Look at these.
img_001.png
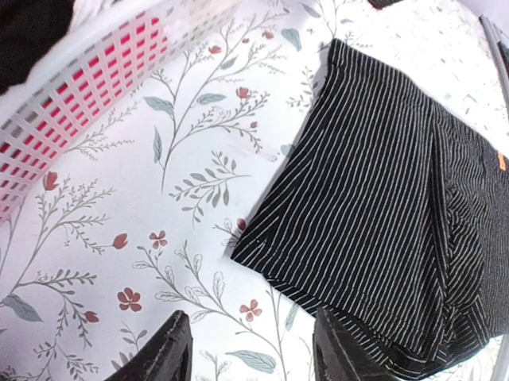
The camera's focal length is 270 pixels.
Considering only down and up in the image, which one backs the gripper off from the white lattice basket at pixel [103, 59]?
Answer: down
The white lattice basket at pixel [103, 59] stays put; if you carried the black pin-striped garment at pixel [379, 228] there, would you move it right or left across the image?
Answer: left
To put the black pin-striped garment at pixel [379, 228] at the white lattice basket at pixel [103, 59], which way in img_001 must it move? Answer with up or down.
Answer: up
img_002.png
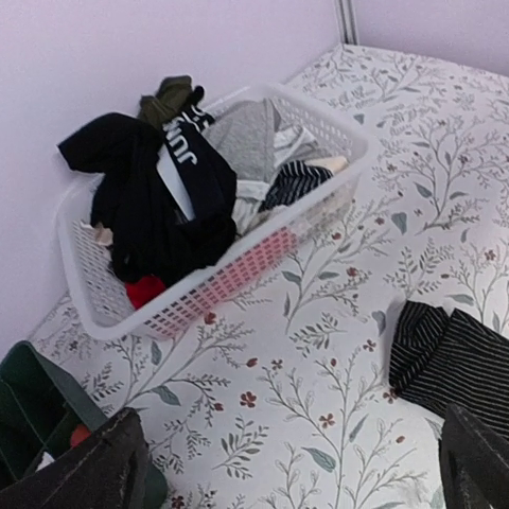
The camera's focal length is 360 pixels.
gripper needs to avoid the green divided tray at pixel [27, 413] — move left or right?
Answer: right
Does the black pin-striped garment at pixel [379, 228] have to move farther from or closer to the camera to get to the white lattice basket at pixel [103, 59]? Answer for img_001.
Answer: closer
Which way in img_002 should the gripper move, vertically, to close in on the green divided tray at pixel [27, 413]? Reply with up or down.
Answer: down
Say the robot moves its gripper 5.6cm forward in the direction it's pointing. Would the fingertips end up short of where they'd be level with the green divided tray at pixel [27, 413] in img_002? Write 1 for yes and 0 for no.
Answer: 1
